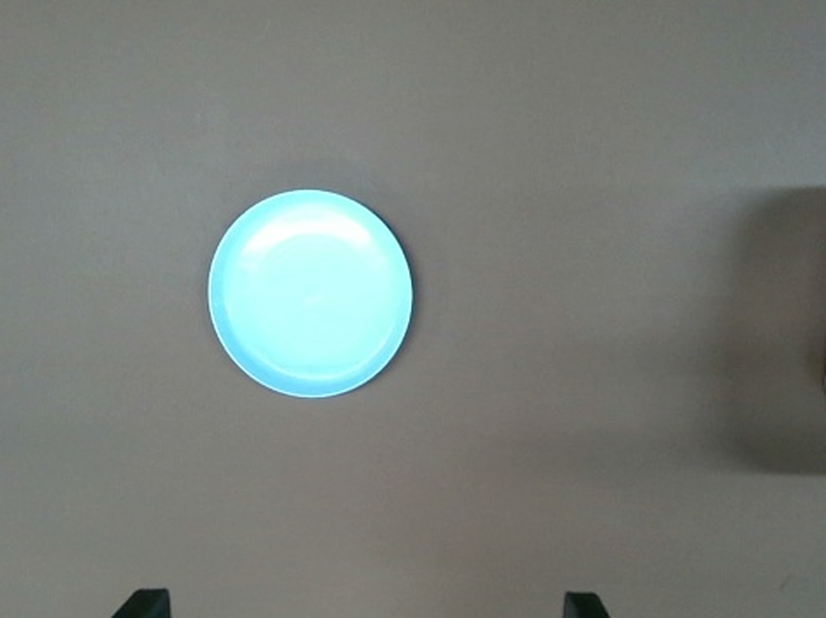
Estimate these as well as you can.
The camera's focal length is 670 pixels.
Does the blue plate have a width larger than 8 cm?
yep
